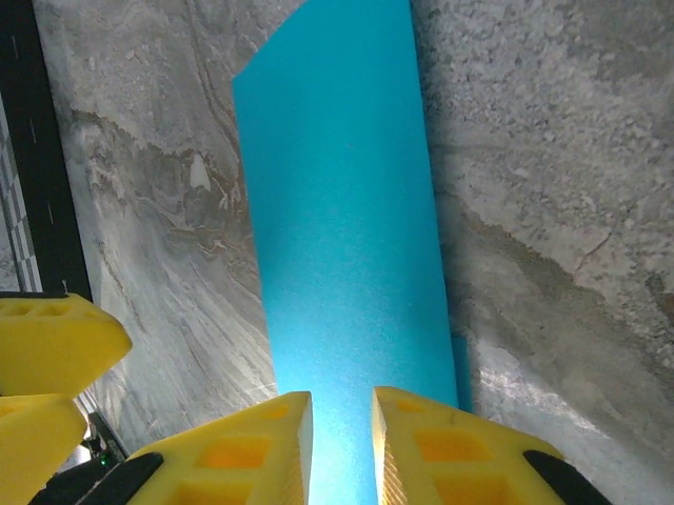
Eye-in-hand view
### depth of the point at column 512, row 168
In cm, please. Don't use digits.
Nine centimetres

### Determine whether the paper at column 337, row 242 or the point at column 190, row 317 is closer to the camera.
The paper at column 337, row 242

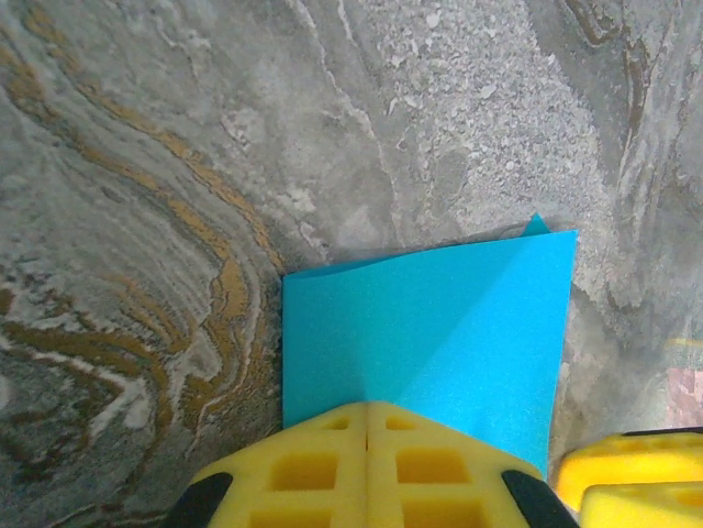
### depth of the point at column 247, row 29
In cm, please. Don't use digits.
Seven centimetres

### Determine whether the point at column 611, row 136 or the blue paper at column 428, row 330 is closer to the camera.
The blue paper at column 428, row 330

